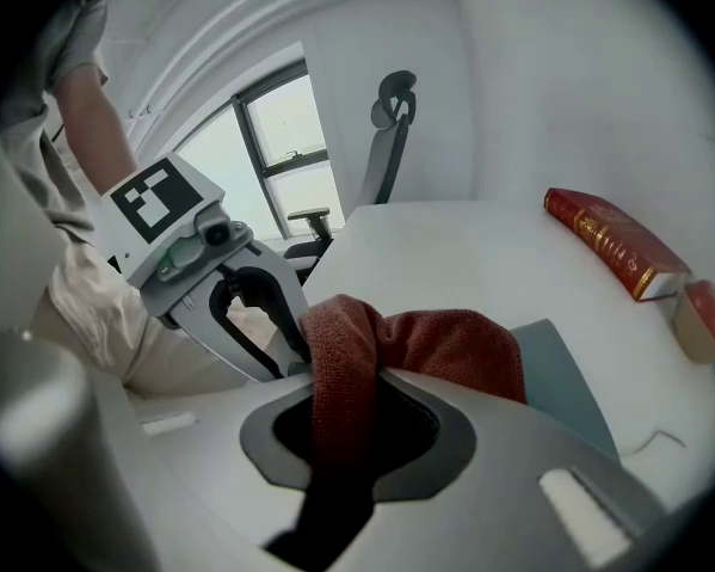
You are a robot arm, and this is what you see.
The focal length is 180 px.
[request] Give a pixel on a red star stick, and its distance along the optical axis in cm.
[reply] I can't tell, because I don't see any red star stick.
